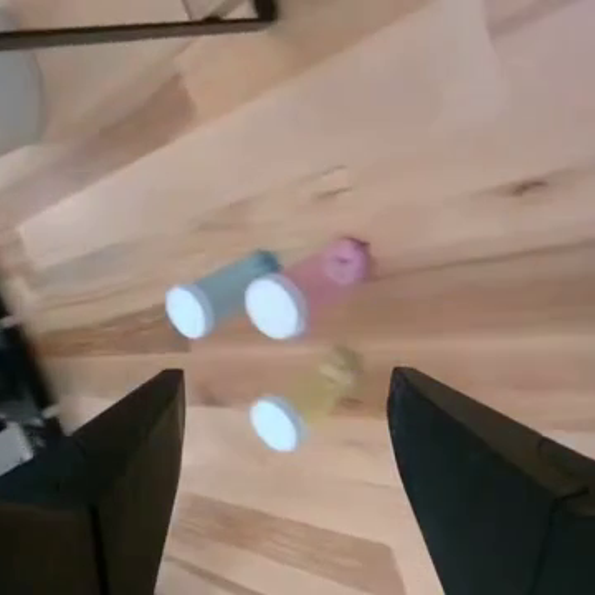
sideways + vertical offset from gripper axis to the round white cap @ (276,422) 0.2 in to the right; 3.2 in down.
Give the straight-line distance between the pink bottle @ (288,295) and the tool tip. About 4.1 in.
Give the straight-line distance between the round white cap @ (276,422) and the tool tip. About 5.6 in.
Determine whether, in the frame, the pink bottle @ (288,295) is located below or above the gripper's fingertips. Above.
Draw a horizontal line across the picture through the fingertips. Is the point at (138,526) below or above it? Below.
